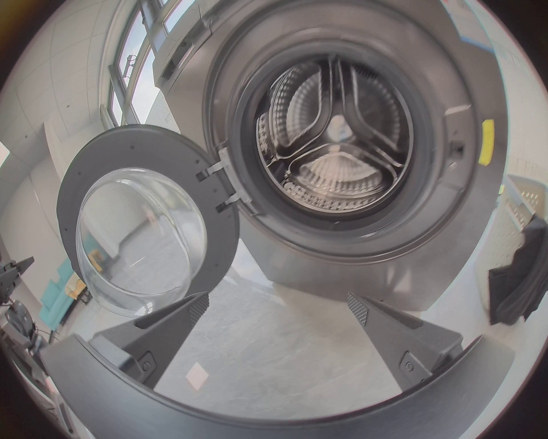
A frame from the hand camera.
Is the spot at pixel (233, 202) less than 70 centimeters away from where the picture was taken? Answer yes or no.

yes

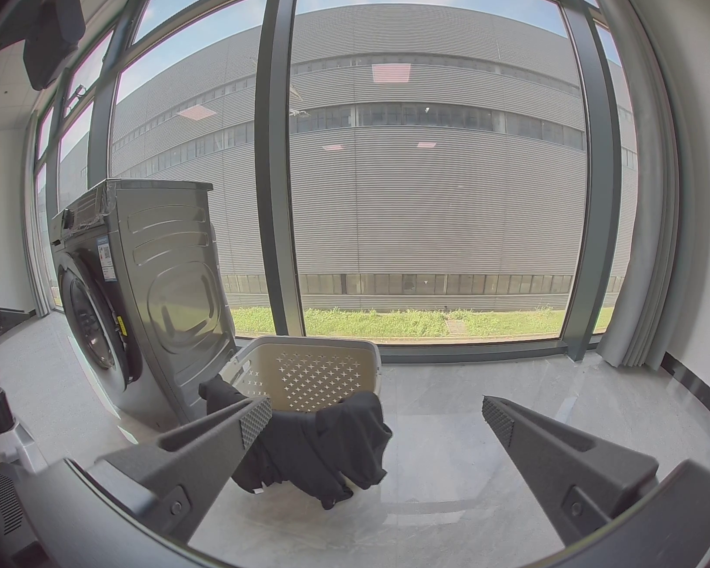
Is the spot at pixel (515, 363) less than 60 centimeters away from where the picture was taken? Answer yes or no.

no

